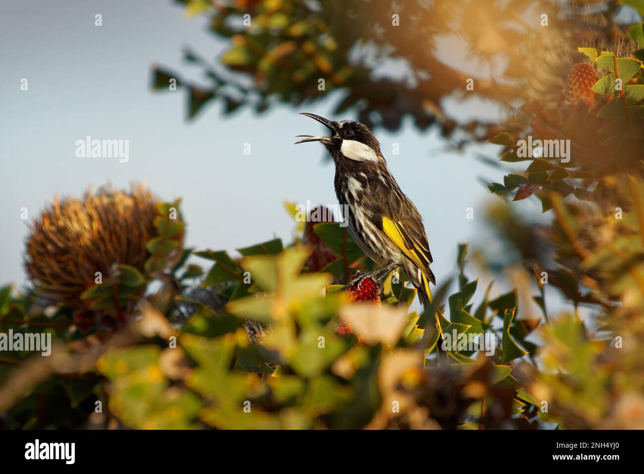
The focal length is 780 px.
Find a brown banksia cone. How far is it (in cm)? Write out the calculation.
Position in the image: (89, 239)
Edges: (29, 276), (156, 198)
Size in the image = √((156 − 29)² + (276 − 198)²) = 149 px
Actual size ≈ 8.4 cm
Distance = focal length × actual size / size in the image = 780 × 8.4 / 149 = 44.0 cm
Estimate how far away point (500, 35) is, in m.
0.627
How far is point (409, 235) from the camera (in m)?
0.567
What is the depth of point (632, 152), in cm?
35.2
